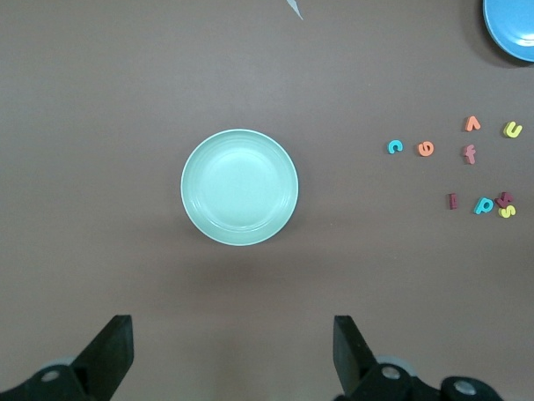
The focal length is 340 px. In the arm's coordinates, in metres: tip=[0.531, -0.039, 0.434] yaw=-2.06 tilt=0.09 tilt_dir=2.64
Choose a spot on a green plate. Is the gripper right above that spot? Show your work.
Green plate: pixel (239, 176)
Where the gripper would land: (249, 184)
Gap right in the image ≈ -0.016 m
Gap up in the image ≈ 0.014 m
Image right, in the arm's axes = (cos(yaw), sin(yaw)) = (cos(-2.06), sin(-2.06)) = (-0.470, -0.883)
Image up, in the arm's axes = (-sin(yaw), cos(yaw)) = (0.883, -0.470)
Move = gap right × image right + gap up × image up = -0.016 × (-0.470, -0.883) + 0.014 × (0.883, -0.470) = (0.020, 0.008) m
Goal = tip + move = (0.531, -0.039) + (0.020, 0.008) = (0.551, -0.031) m
Length of the move = √(0.020² + 0.008²) = 0.022 m
Lined up (within 0.02 m)? 0.022 ≥ 0.02, so no
